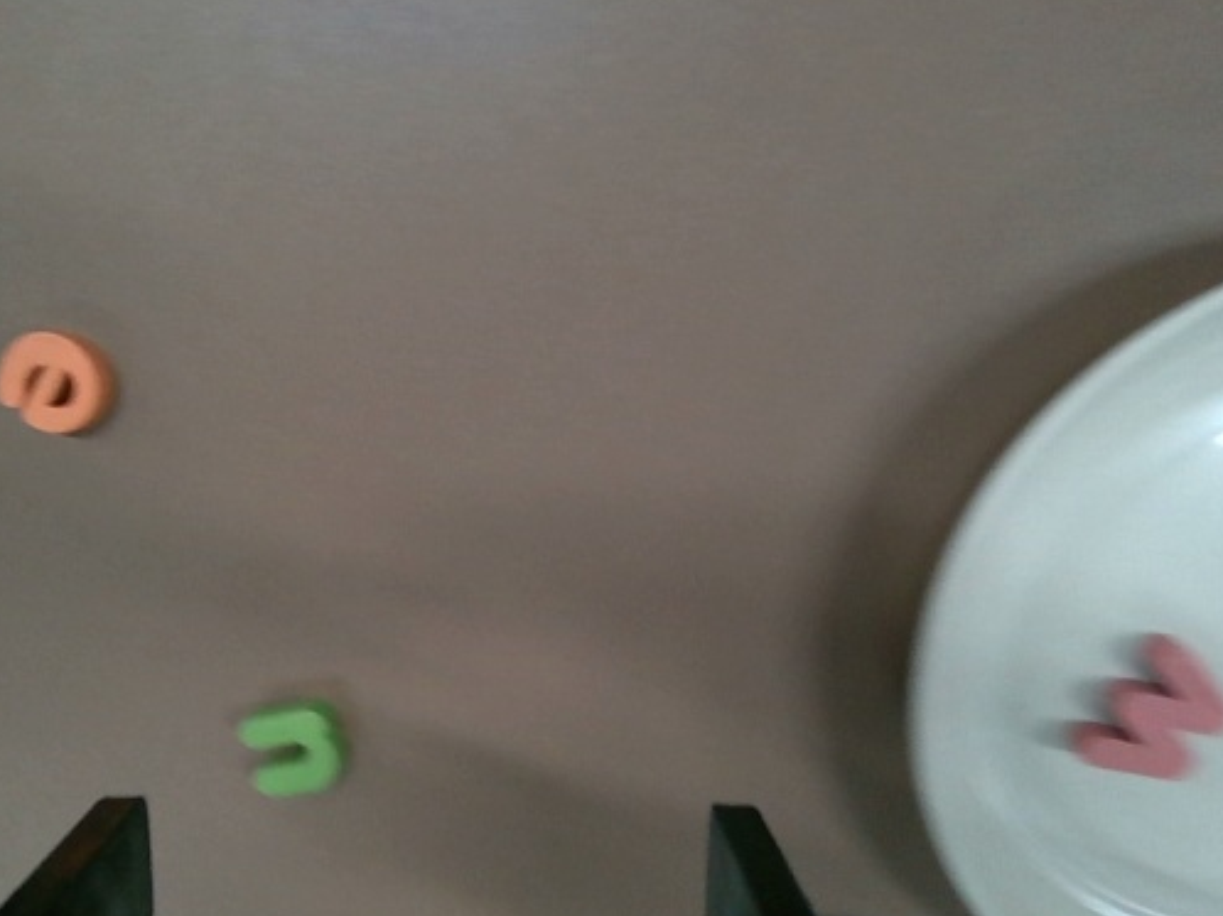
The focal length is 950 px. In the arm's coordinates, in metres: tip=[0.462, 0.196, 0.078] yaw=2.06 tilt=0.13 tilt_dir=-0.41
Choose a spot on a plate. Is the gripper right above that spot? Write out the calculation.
Plate: at (1123, 526)
Where the gripper would land: (488, 643)
Offset right in the image ≈ 0.150 m
Offset up in the image ≈ 0.035 m
Image right, in the arm's axes = (cos(yaw), sin(yaw)) = (cos(2.06), sin(2.06)) = (-0.470, 0.883)
Image up, in the arm's axes = (-sin(yaw), cos(yaw)) = (-0.883, -0.470)
Move = offset right × image right + offset up × image up = 0.150 × (-0.470, 0.883) + 0.035 × (-0.883, -0.470) = (-0.101, 0.116) m
New position = tip + move = (0.462, 0.196) + (-0.101, 0.116) = (0.361, 0.312) m
Distance to move = √((-0.101)² + 0.116²) = 0.154 m
Lined up (within 0.02 m)? 0.154 ≥ 0.02, so no
